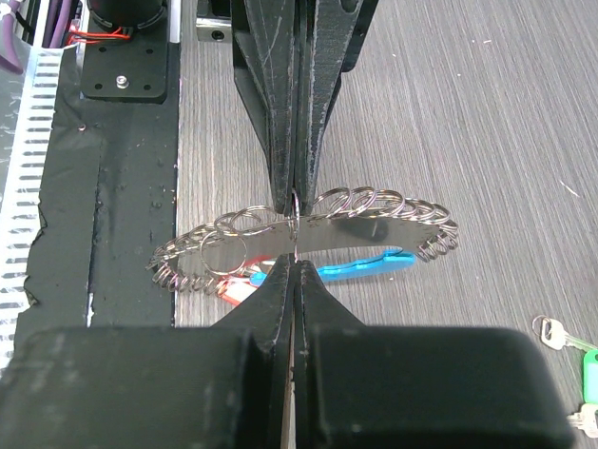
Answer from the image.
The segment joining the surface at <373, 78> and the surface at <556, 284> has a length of 0.257 metres.
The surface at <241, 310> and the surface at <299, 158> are 0.070 metres apart.
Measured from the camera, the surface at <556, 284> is 0.326 metres away.
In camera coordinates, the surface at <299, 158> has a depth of 0.142 metres.
